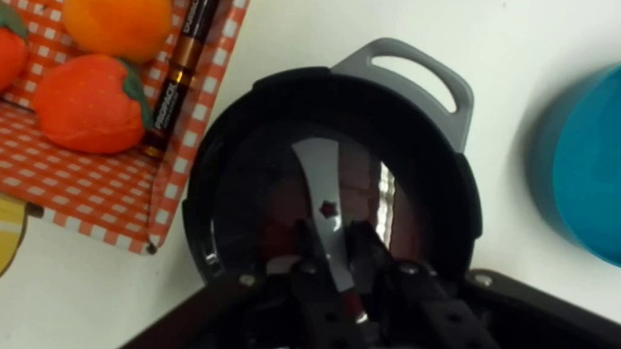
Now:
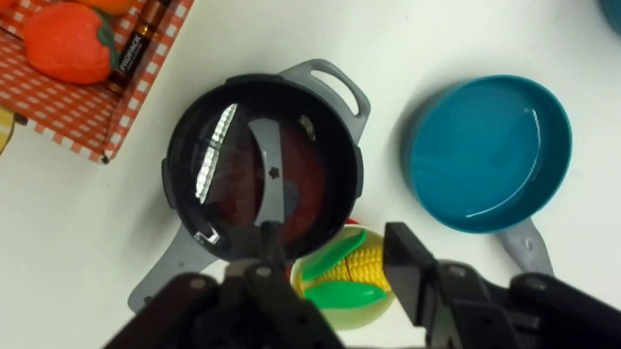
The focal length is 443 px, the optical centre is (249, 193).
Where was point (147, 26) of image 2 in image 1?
[181, 70]
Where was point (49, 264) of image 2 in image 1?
out of view
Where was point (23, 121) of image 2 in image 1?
[38, 212]
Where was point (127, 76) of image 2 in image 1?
[165, 135]
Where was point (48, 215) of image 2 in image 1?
[90, 318]
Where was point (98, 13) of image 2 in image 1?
[121, 62]
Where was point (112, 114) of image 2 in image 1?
[153, 185]
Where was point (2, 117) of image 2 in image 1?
[10, 211]
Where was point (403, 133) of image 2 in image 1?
[527, 149]
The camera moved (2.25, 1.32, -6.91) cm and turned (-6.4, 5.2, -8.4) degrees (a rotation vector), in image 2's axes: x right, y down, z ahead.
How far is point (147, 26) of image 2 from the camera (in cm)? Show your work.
In image 1: (181, 70)
Lens distortion: small
Without the rotation = (181, 70) rotated by (6.4, -5.2, 8.4) degrees = (159, 0)
Shift in y = 0 - 26 = -26 px
Pixels from centre = 0 - 193 = -193 px
Depth = (focal length * move down - pixels from centre * move ahead) / shift = (443 * 1.32 - (-193) * (-6.91)) / (-26) = (584.76 - 1333.63) / (-26) = -748.87 / (-26) = 28.8 cm
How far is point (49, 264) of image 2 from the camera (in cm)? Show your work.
In image 1: out of view, so can't triangulate
Estimated depth ≈ 35.0 cm
